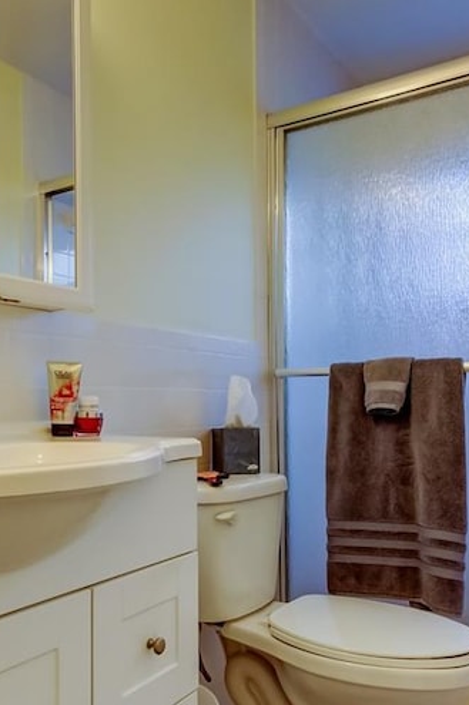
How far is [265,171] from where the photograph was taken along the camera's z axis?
212 centimetres

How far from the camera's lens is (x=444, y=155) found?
6.18ft

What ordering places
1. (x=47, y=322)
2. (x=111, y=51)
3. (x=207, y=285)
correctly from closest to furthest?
(x=47, y=322), (x=111, y=51), (x=207, y=285)

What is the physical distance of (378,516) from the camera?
175 cm

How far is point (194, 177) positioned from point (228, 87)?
0.37 meters

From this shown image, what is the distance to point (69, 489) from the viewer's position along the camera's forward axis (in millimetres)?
652

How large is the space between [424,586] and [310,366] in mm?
718

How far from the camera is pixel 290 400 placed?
2.07m

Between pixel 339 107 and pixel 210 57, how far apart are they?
1.42 ft

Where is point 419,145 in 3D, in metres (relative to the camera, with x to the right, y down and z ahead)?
(0.53, -0.60, 1.93)

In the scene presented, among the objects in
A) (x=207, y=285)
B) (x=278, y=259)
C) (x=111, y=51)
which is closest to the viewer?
(x=111, y=51)

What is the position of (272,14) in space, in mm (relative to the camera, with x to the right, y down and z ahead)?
(120, -1110, 2182)

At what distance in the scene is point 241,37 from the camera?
2017 millimetres

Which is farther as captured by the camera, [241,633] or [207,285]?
[207,285]

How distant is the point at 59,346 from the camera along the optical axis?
4.19ft

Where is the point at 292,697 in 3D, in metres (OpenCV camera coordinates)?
(0.13, 0.78, 1.41)

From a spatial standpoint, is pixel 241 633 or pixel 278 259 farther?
pixel 278 259

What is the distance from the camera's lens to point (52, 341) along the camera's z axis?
1.26 meters

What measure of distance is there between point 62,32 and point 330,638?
134cm

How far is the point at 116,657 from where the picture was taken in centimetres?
90

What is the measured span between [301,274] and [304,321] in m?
0.16

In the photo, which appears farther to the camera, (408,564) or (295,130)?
(295,130)

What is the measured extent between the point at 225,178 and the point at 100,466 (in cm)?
138
